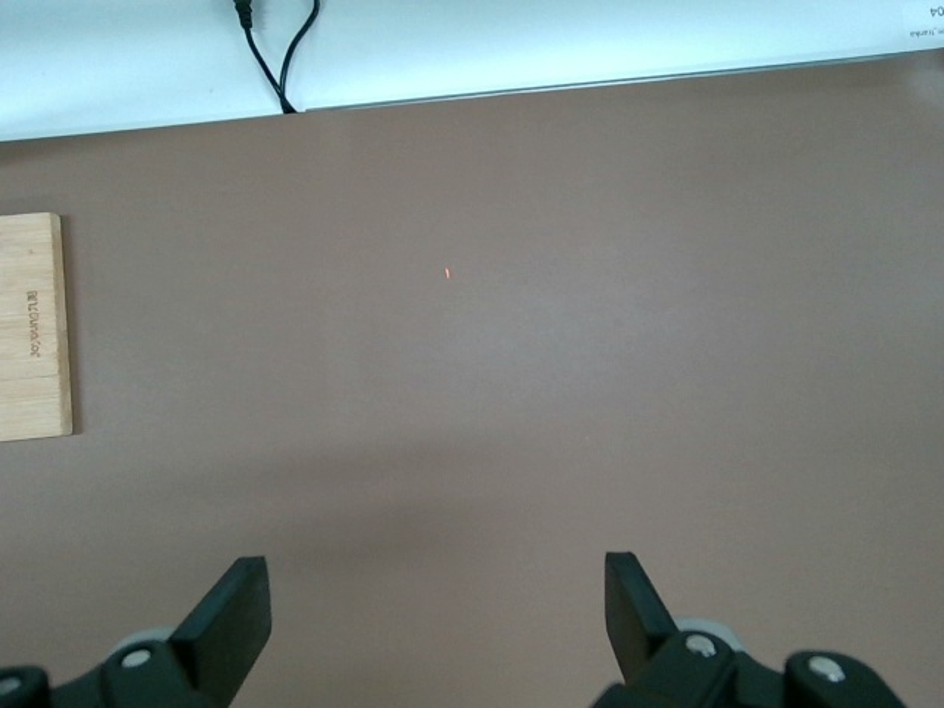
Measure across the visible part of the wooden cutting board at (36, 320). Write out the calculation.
Real size ≈ 23.5 cm
Edges: (36, 214), (36, 437)
Size in the image = 437 − 214 = 223 px
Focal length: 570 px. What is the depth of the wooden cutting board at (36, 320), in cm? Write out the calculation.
Depth = focal length × real size / size in the image = 570 × 23.5 / 223 = 60.1 cm
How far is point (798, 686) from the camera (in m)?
0.093
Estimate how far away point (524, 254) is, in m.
0.619
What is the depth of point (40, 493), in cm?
60.4
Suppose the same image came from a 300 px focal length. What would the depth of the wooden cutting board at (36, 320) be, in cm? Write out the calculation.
Depth = focal length × real size / size in the image = 300 × 23.5 / 223 = 31.6 cm
